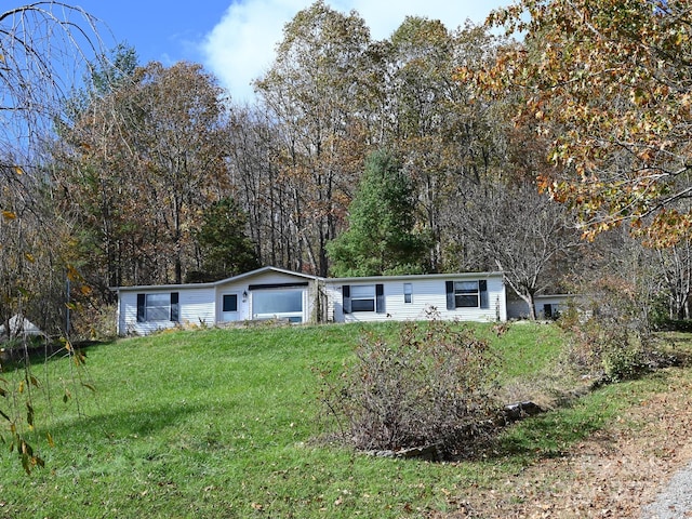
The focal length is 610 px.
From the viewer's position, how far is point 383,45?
32.1 metres

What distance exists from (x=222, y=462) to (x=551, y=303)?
73.7 feet

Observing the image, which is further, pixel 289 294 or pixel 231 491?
pixel 289 294

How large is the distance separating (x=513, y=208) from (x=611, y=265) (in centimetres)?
573

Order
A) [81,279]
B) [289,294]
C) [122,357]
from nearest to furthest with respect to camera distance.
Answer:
[81,279], [122,357], [289,294]

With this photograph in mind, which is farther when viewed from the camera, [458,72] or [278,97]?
[278,97]

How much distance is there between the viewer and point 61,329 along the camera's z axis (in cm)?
292

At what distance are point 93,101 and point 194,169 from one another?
28933mm

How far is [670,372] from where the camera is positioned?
1369 centimetres

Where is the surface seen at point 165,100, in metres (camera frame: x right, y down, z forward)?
(-8.28, -7.34, 27.97)

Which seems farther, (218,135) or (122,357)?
(218,135)

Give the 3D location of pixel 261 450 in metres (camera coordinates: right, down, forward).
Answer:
(-1.12, 2.51, 7.99)

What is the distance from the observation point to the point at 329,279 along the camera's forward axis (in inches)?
952

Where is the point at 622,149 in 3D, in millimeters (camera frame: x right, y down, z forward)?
(3594, -1428, 7910)

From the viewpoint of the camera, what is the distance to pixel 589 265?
2402 cm

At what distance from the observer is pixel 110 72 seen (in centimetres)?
290

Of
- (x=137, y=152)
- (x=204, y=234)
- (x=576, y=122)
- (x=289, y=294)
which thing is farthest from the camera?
(x=204, y=234)

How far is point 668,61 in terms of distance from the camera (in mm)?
7641

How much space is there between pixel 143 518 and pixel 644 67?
24.7 feet

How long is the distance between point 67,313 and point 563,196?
6134 millimetres

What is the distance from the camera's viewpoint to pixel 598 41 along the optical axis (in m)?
7.75

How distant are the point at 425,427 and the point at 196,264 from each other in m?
26.8

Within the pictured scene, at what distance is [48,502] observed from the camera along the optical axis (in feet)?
20.1
